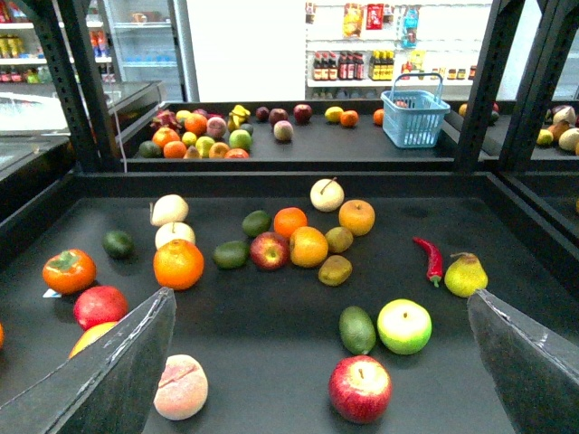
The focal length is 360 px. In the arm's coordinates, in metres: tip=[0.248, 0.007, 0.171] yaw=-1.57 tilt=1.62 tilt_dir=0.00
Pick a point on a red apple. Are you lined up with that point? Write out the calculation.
Red apple: pixel (360, 389)
Going straight down, the gripper lands: below the picture
Error right in the picture ≈ 0.071 m
Error up in the picture ≈ 0.227 m
Picture right, in the arm's axes = (cos(yaw), sin(yaw)) = (cos(-1.57), sin(-1.57)) = (0.001, -1.000)
Picture up, in the arm's axes = (-sin(yaw), cos(yaw)) = (1.000, 0.001)
Move = error right × picture right + error up × picture up = 0.071 × (0.001, -1.000) + 0.227 × (1.000, 0.001) = (0.227, -0.071) m
Target = tip + move = (0.248, 0.007) + (0.227, -0.071) = (0.475, -0.064) m
Length of the move = √(0.227² + (-0.071)²) = 0.238 m
Lined up (within 0.02 m)? 0.238 ≥ 0.02, so no
